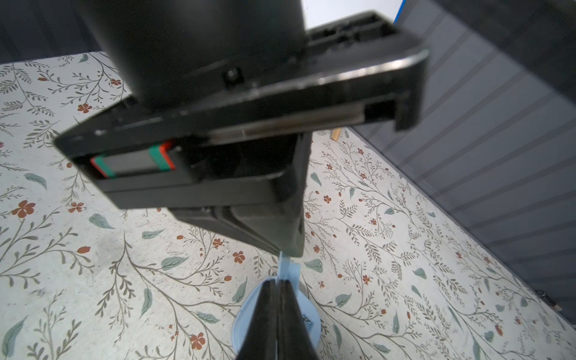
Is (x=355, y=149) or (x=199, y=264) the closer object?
(x=199, y=264)

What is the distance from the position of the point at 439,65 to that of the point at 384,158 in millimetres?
223

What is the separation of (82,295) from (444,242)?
649mm

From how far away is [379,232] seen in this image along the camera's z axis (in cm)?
41.3

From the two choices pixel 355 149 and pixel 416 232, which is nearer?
pixel 416 232

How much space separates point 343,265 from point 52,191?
0.428m

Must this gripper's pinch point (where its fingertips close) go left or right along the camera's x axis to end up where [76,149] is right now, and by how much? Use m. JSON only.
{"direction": "left", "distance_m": 0.063}

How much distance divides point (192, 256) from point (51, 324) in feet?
0.445

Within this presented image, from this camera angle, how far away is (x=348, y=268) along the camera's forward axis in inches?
13.59

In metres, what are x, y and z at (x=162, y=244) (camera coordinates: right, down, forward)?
(-0.155, 0.085, 0.269)

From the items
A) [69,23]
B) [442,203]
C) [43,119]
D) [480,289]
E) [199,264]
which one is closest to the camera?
[199,264]

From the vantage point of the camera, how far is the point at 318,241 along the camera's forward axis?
351 millimetres

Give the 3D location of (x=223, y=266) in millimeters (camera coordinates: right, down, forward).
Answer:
(-78, 116, 280)

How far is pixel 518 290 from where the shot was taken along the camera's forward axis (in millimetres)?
474

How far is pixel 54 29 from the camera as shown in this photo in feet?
1.200

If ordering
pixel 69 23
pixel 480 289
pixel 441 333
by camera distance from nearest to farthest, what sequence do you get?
1. pixel 441 333
2. pixel 69 23
3. pixel 480 289

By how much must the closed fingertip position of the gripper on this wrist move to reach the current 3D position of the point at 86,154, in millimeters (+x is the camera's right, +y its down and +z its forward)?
(-61, -57, -33)

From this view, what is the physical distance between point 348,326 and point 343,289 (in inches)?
1.76

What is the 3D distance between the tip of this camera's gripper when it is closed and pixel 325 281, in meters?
0.258

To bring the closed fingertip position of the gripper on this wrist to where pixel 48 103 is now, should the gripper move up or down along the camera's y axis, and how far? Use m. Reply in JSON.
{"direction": "up", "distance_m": 0.156}

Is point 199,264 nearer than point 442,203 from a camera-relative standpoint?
Yes

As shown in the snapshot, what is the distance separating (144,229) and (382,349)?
14.79 inches

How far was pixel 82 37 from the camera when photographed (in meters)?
0.398

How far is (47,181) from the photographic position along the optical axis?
260 millimetres

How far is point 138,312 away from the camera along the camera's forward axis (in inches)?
8.90

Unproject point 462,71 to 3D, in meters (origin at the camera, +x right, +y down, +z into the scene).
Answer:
(0.366, -0.194, 0.401)

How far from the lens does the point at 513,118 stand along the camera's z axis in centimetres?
38.4
